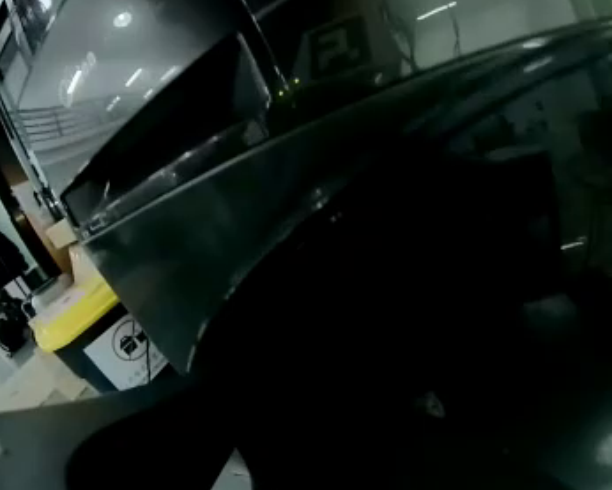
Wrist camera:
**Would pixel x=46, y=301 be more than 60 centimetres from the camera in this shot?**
yes

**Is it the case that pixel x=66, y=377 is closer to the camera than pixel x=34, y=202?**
yes

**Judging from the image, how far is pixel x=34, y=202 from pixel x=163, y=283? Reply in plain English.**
The distance of pixel x=34, y=202 from pixel x=163, y=283 is about 311.2 centimetres.

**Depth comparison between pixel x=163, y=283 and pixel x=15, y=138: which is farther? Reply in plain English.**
Of pixel x=163, y=283 and pixel x=15, y=138, the one farther from the camera is pixel x=15, y=138.

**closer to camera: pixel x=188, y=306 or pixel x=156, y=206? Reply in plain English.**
Depth-wise, of pixel x=188, y=306 and pixel x=156, y=206, the nearer is pixel x=156, y=206.

